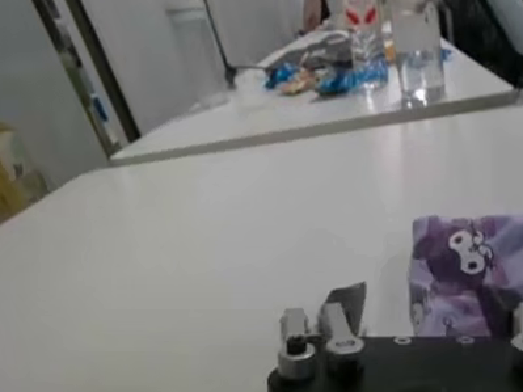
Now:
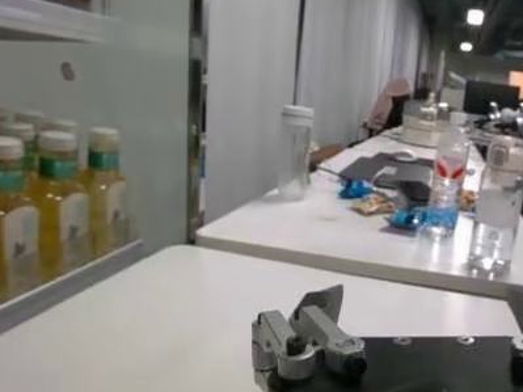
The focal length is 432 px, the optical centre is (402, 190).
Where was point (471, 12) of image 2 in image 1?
out of view
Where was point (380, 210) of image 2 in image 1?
[308, 85]
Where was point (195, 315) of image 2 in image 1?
[115, 222]
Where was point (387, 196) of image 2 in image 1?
[316, 73]
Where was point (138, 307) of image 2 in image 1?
[51, 233]
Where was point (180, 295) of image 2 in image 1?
[97, 211]
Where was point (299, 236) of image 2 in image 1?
[224, 130]
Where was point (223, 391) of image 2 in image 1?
[147, 271]
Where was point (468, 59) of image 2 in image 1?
out of view
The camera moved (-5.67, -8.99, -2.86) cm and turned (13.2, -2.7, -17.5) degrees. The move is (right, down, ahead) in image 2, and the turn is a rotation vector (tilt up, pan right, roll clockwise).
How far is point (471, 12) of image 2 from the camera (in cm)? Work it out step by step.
Match in image 1: out of view, so can't triangulate
Estimated depth: about 582.8 cm
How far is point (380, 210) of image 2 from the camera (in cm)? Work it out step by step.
Match in image 1: (308, 85)
Lens distortion: small
With the camera's turn undone = (308, 85) rotated by (-13.2, 2.7, 17.5) degrees = (351, 166)
Parallax in y = 166 - 210 = -44 px
Pixels from centre = 166 - 190 = -24 px
Depth = (focal length * move down - pixels from centre * move ahead) / parallax = (432 * (-8.99) - (-24) * (-2.86)) / (-44) = (-3883.68 - 68.64) / (-44) = -3952.32 / (-44) = 89.8 cm
